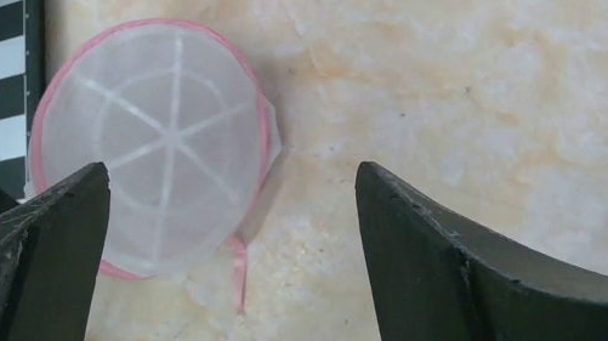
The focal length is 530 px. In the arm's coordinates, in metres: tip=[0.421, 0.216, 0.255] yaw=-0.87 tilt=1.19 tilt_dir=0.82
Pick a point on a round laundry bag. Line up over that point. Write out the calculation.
Round laundry bag: pixel (157, 146)
Where the gripper would land: (333, 227)
Error right in the picture ≈ -0.092 m
Error up in the picture ≈ 0.043 m
Picture right, in the arm's axes = (cos(yaw), sin(yaw)) = (cos(-0.87), sin(-0.87)) = (0.645, -0.764)
Picture up, in the arm's axes = (-sin(yaw), cos(yaw)) = (0.764, 0.645)
Move = error right × picture right + error up × picture up = -0.092 × (0.645, -0.764) + 0.043 × (0.764, 0.645) = (-0.026, 0.098) m
Goal = tip + move = (0.421, 0.216) + (-0.026, 0.098) = (0.395, 0.314) m
Distance to move = √((-0.026)² + 0.098²) = 0.101 m
Lined up already (within 0.02 m)? 0.101 ≥ 0.02, so no
